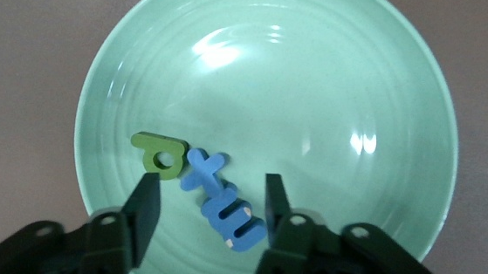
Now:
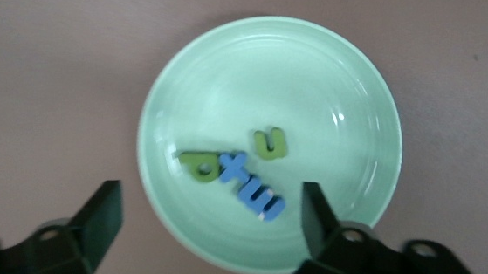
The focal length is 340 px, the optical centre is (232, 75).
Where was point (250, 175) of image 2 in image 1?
[225, 184]
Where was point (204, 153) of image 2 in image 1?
[168, 138]
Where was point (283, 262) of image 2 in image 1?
out of view
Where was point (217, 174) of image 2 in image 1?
[179, 173]
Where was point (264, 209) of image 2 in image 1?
[236, 234]
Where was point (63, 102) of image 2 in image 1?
[1, 34]
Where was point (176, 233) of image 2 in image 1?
hidden
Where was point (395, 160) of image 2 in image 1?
[440, 209]
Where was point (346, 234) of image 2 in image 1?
on the gripper
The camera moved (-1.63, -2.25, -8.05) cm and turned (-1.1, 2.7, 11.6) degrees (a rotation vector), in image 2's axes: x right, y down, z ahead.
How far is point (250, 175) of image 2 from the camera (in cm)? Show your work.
Same point in image 1: (225, 184)
Lens distortion: small
Corrected for the turn = (225, 184) rotated by (1.1, -2.7, -11.6) degrees = (230, 178)
Parallax in x = 230 - 250 = -20 px
Pixels from centre = 230 - 232 = -2 px
Depth = (focal length · move right - pixels from centre · move ahead) / parallax = (340 · (-1.63) - (-2) · (-8.05)) / (-20) = (-554.2 - 16.1) / (-20) = -570.3 / (-20) = 28.5 cm
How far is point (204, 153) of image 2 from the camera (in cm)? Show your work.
Same point in image 1: (168, 138)
Lens distortion: small
Corrected for the turn = (168, 138) rotated by (1.1, -2.7, -11.6) degrees = (165, 145)
Parallax in x = 165 - 204 = -39 px
Pixels from centre = 165 - 232 = -67 px
Depth = (focal length · move right - pixels from centre · move ahead) / parallax = (340 · (-1.63) - (-67) · (-8.05)) / (-39) = (-554.2 - 539.35) / (-39) = -1093.55 / (-39) = 28.0 cm
